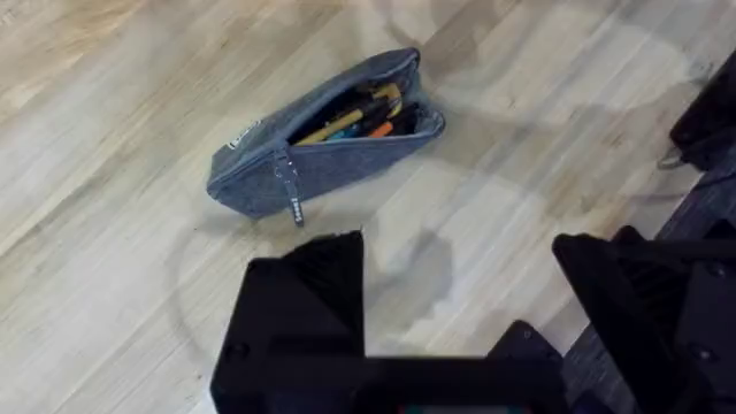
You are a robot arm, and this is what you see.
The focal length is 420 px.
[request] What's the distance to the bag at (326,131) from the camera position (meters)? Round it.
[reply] 0.41
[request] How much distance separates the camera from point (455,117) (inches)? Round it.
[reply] 19
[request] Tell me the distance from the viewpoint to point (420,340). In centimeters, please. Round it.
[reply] 45
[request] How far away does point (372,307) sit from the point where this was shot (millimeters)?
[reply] 442
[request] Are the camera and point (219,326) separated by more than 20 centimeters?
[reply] yes
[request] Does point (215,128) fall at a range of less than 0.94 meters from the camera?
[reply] yes
